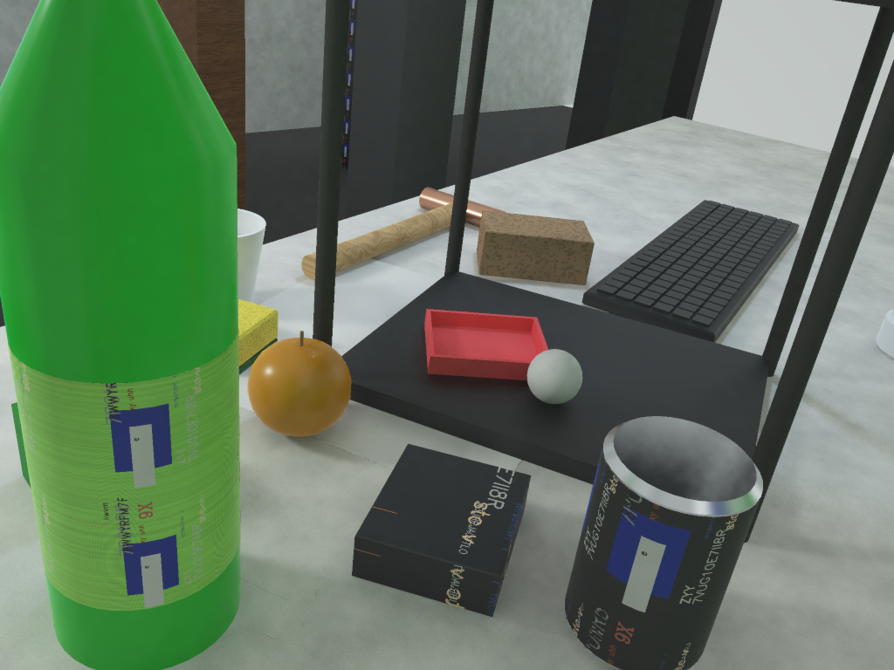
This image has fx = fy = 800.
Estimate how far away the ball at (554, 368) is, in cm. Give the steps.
True size ≈ 3.8 cm
Edges: (554, 349), (554, 403)
Size in the image = 403 - 349 = 54 px
Depth = focal length · true size / size in the image = 800 · 3.8 / 54 = 56.3 cm
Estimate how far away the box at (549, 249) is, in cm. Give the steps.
True size ≈ 11.6 cm
Edges: (477, 242), (591, 254)
Size in the image = √((591 - 477)² + (254 - 242)²) = 115 px
Depth = focal length · true size / size in the image = 800 · 11.6 / 115 = 80.7 cm
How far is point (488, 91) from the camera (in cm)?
478.6
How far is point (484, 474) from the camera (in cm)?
47.5
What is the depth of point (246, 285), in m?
0.669
